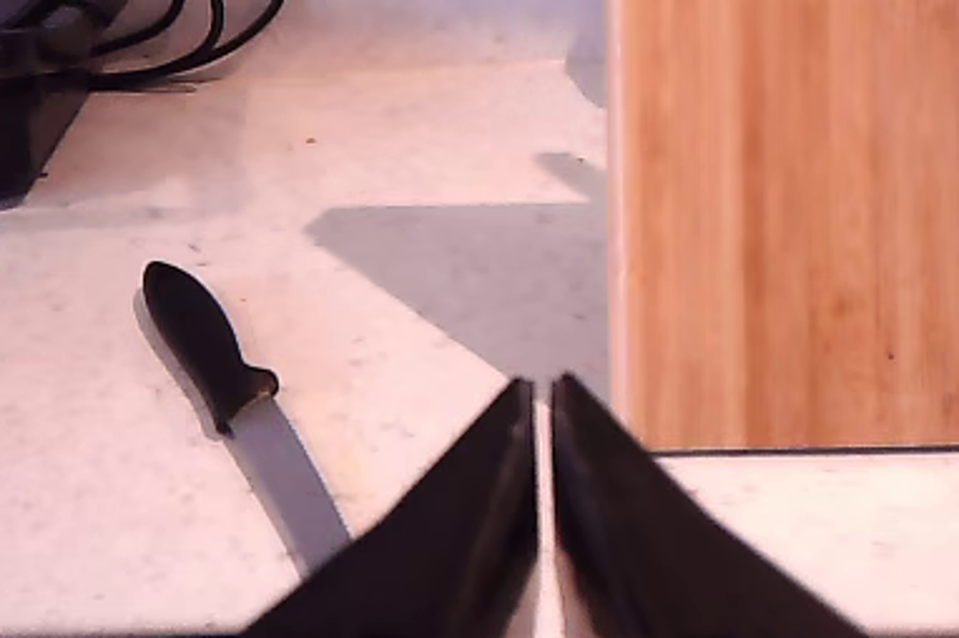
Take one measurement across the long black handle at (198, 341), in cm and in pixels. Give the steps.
Physical size ~ 2.3 cm
Endpoints: (177, 358), (227, 319)
Size in the image = sqrt((227 - 177)**2 + (358 - 319)**2) = 63 px
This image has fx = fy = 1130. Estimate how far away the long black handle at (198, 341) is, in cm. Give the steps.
Distance = focal length * physical size / size in the image = 1130 * 2.3 / 63 = 41.3 cm
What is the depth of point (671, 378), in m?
0.361
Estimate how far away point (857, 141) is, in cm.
36.3
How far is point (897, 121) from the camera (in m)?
0.363
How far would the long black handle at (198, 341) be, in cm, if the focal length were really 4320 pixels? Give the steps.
Distance = focal length * physical size / size in the image = 4320 * 2.3 / 63 = 157.7 cm
